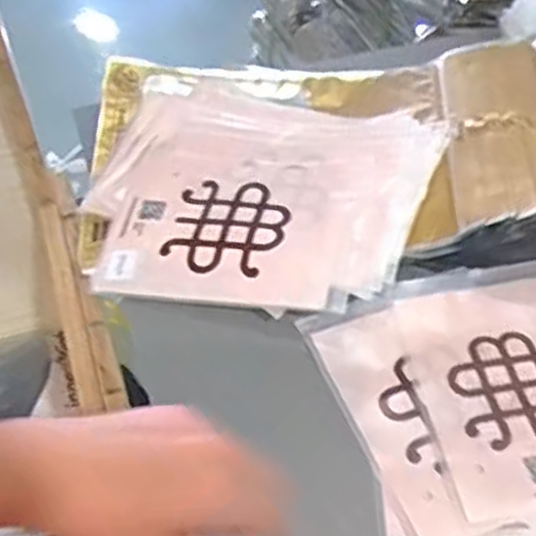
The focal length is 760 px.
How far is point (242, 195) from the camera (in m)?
0.68
